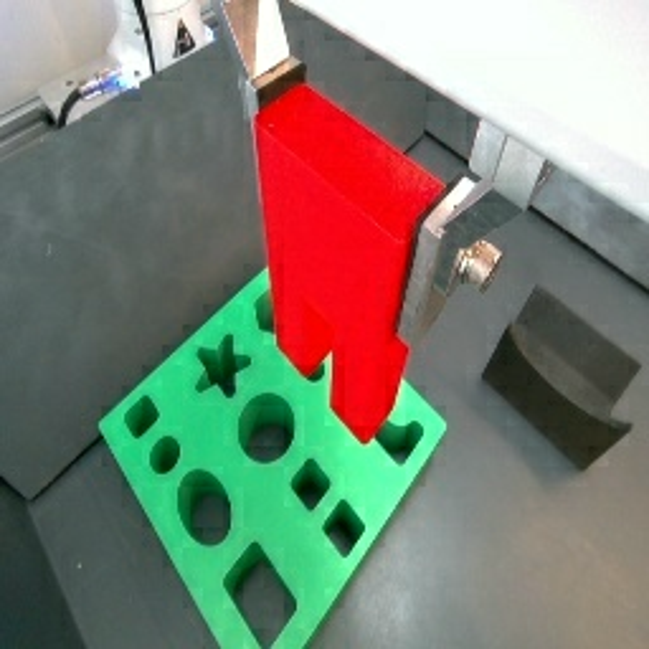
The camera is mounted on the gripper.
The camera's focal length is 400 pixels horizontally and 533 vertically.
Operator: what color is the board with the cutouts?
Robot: bright green
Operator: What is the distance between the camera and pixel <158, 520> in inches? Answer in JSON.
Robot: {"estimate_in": 12.9}
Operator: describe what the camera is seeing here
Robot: A gripper holds a red two-pronged block above a green board with shaped holes, with a dark curved block off to the right on a grey surface.
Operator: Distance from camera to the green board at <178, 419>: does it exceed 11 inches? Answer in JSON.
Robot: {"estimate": true}
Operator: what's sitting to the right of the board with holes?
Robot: A dark block with a curved face is to the right of the board.
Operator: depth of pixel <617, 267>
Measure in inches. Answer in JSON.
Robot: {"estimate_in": 20.5}
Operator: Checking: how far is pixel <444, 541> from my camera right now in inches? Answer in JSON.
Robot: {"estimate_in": 14.6}
